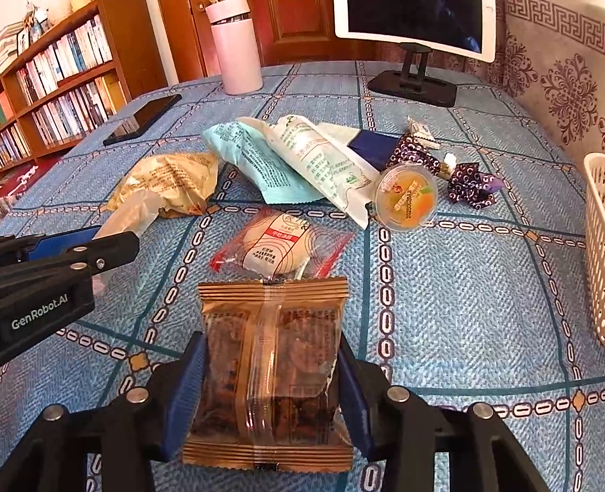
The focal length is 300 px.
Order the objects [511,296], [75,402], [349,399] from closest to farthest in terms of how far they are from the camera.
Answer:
1. [349,399]
2. [75,402]
3. [511,296]

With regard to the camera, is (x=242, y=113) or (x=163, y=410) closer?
(x=163, y=410)

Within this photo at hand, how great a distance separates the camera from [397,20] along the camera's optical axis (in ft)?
1.036

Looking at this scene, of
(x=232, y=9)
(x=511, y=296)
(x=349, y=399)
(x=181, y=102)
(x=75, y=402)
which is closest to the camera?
(x=349, y=399)

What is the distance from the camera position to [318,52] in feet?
2.809

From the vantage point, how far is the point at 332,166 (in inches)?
8.17

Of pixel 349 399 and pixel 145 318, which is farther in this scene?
pixel 145 318

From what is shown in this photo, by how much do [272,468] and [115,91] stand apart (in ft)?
3.812

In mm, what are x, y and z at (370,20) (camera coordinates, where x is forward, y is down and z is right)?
(329, -321, 107)

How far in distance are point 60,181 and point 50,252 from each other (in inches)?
11.02

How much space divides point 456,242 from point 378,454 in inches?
6.05

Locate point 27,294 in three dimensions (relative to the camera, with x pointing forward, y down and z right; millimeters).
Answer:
(62, 14, -85)

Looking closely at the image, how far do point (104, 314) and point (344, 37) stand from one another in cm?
44.9

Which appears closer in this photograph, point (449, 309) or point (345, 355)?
point (345, 355)

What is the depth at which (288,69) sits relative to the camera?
516 mm

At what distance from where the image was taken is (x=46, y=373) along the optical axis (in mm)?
125

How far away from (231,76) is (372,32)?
0.224 meters

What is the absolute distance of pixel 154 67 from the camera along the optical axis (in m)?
0.865

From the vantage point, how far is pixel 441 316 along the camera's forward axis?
0.481 ft

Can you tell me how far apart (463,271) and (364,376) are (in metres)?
0.112

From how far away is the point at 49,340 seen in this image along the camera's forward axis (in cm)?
14.2

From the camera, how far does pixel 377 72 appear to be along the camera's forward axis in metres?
0.466

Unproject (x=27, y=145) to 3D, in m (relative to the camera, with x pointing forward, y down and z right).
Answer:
(0.950, -0.543, -1.344)
